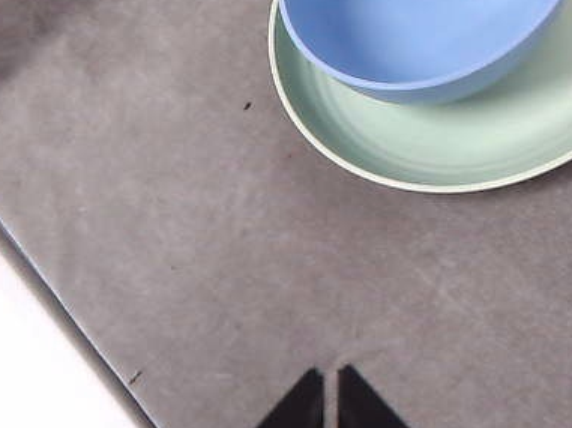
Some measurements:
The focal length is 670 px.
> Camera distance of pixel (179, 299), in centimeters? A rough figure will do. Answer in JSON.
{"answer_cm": 36}
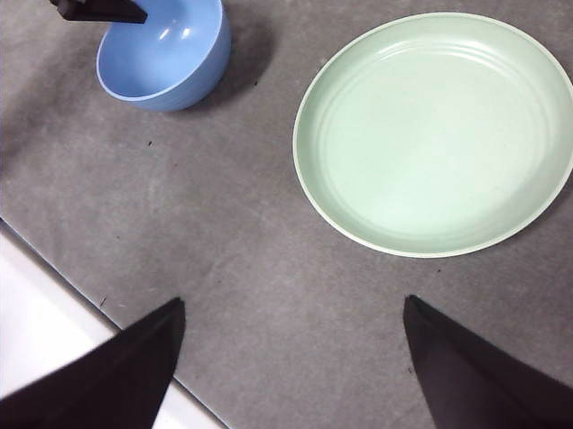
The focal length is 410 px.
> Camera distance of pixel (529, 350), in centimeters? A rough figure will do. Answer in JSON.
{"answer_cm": 26}
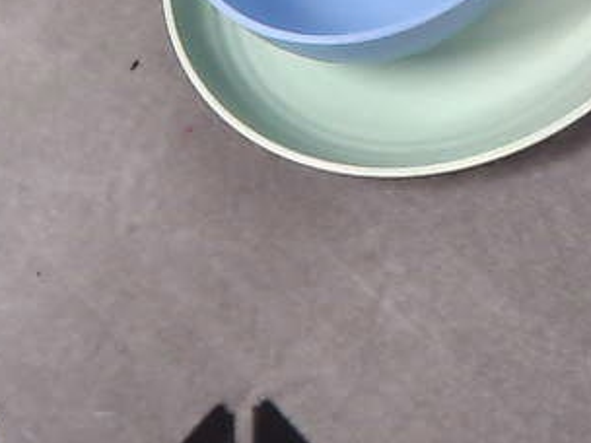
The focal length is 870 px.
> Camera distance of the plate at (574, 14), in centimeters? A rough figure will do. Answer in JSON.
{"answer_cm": 32}
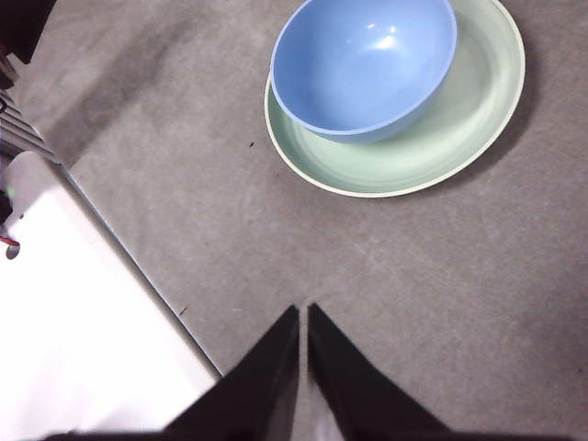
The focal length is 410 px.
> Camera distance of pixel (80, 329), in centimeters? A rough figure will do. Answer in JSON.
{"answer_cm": 38}
